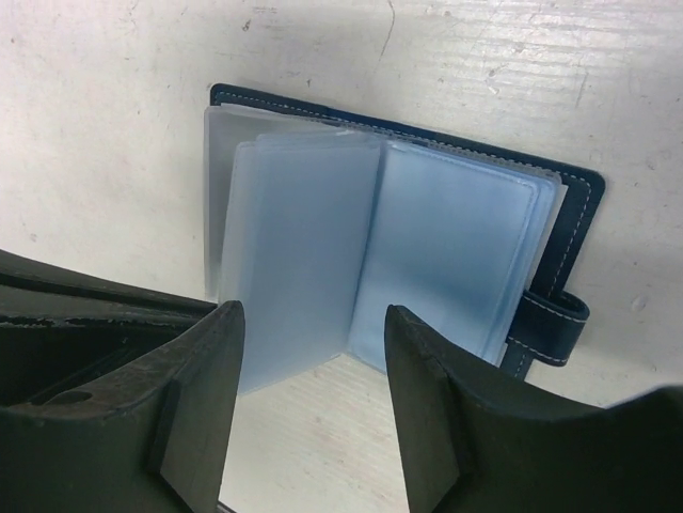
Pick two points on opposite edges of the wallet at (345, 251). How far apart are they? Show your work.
True span ≈ 16.2 cm
Edges: (204, 234), (566, 279)
Span in the image = sqrt((566 - 204)^2 + (279 - 234)^2) = 365 px
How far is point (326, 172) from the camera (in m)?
0.153
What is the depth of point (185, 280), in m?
0.263
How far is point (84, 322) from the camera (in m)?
0.121
